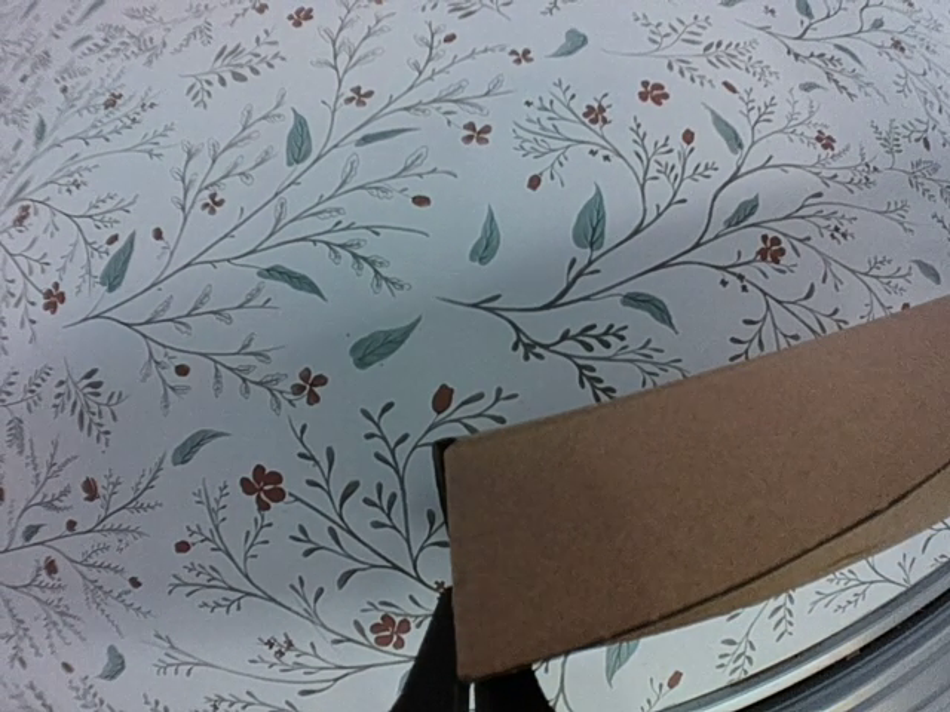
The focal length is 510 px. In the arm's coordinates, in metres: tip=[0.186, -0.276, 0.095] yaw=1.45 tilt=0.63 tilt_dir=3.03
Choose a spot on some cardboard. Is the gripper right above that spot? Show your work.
Cardboard: pixel (674, 505)
Going straight down, the gripper lands at: (471, 610)
Error right in the image ≈ 0.032 m
Error up in the image ≈ 0.023 m
Image right, in the arm's axes = (cos(yaw), sin(yaw)) = (cos(1.45), sin(1.45)) = (0.121, 0.993)
Image up, in the arm's axes = (-sin(yaw), cos(yaw)) = (-0.993, 0.121)
Move = error right * image right + error up * image up = 0.032 * (0.121, 0.993) + 0.023 * (-0.993, 0.121) = (-0.019, 0.035) m
New position = tip + move = (0.186, -0.276) + (-0.019, 0.035) = (0.167, -0.241) m
Distance to move = sqrt((-0.019)^2 + 0.035^2) = 0.040 m
Lined up (within 0.02 m)? 0.040 >= 0.02, so no
